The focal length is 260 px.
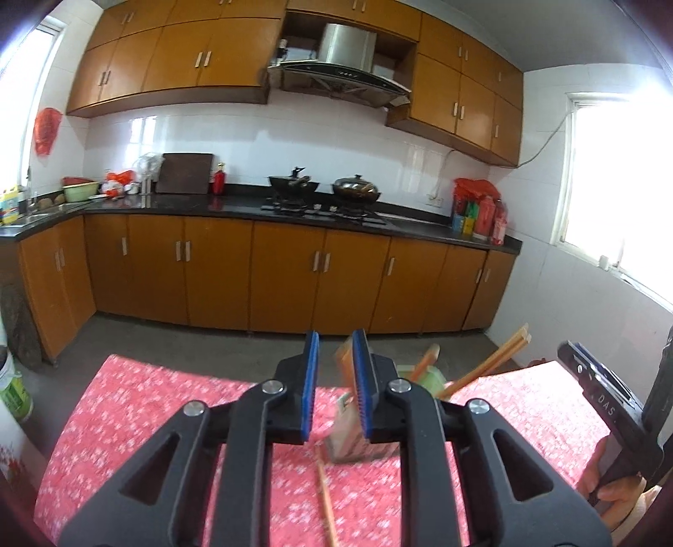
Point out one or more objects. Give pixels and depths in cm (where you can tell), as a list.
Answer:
- red flowered worktop (168, 400): 32.5 cm
- pale slotted holder (358, 438)

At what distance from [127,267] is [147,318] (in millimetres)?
356

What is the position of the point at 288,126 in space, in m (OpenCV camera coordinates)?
(-0.330, -1.046, 1.585)

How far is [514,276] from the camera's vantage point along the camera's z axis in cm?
173.5

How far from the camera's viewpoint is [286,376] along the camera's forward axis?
0.084 meters

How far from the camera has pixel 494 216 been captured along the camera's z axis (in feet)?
5.694

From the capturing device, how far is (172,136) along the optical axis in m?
1.414

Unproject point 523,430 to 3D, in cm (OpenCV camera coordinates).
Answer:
(38.8, 32.3, 35.6)

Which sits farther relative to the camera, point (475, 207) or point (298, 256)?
point (475, 207)

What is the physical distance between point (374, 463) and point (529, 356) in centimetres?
188.8

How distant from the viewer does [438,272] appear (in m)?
1.597

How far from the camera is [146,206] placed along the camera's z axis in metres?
1.112

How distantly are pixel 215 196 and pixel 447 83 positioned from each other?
1.782 metres

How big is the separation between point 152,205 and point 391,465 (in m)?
1.551

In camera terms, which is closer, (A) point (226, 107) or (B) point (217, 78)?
(B) point (217, 78)

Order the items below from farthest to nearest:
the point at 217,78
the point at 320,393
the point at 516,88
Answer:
the point at 516,88 → the point at 217,78 → the point at 320,393

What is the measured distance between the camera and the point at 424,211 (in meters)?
2.025

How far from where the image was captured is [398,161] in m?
1.838
